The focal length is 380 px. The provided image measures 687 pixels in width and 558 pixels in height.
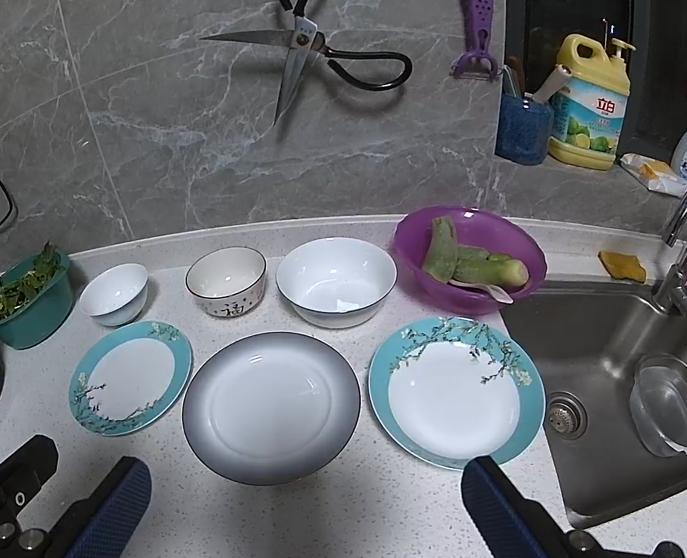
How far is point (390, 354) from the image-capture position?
0.412m

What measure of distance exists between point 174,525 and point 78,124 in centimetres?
54.1

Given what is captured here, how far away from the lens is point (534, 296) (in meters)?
0.569

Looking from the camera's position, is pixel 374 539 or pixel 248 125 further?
pixel 248 125

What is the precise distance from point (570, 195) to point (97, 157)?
29.70 inches

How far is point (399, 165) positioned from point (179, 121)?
311 mm

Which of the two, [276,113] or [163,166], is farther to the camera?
[163,166]

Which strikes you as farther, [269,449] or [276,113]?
[276,113]

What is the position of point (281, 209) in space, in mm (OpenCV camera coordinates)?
(-91, -106, 558)

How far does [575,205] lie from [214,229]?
0.613 metres

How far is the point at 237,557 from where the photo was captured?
0.254 metres

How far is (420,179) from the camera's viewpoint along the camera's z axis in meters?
0.541

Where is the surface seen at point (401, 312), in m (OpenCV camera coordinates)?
(0.077, 0.043, 0.496)

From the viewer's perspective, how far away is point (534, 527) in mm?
67

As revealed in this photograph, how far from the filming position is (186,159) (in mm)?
488

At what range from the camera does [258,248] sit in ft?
1.901

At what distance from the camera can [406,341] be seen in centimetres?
42.9

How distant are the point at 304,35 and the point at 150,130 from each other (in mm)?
247

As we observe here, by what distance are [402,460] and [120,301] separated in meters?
0.467

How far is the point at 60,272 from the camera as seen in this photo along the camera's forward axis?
0.464 m

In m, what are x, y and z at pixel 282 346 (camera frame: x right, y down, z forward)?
(-0.074, 0.081, 0.445)

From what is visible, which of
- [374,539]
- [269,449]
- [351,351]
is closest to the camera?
[374,539]

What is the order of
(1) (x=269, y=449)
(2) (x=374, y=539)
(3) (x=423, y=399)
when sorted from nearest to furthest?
(2) (x=374, y=539) → (1) (x=269, y=449) → (3) (x=423, y=399)
